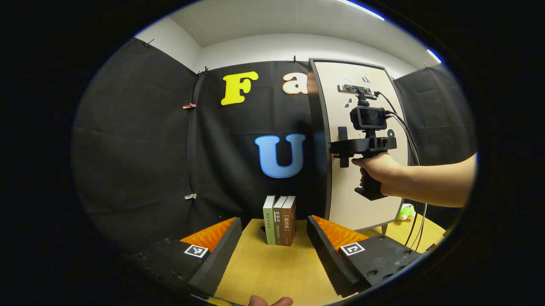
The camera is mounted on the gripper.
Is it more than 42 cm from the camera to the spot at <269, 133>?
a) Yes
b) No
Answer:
a)
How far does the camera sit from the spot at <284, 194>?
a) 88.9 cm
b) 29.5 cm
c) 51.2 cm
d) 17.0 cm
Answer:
a)
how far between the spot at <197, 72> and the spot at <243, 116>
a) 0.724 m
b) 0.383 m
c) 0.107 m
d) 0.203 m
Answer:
a)
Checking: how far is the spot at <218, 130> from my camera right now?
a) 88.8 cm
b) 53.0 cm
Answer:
a)
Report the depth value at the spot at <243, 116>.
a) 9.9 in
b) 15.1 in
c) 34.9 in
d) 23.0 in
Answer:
c)
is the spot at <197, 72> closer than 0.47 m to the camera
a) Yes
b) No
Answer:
b)
